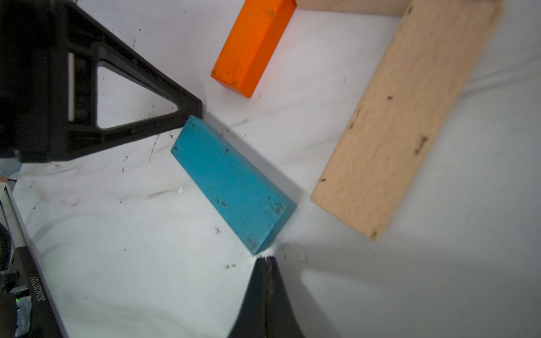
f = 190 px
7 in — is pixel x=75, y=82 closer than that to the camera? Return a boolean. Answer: true
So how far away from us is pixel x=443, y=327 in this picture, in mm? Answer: About 69 mm.
